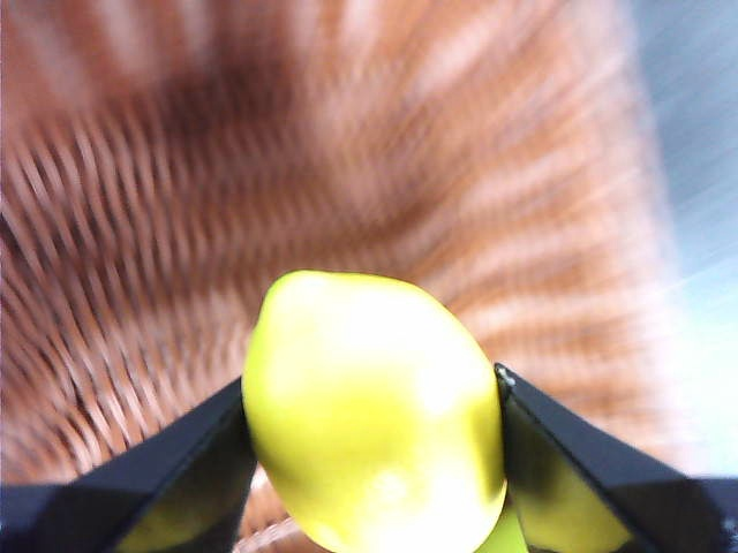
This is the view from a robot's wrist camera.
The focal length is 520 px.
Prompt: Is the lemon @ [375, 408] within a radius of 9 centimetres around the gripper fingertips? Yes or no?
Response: Yes

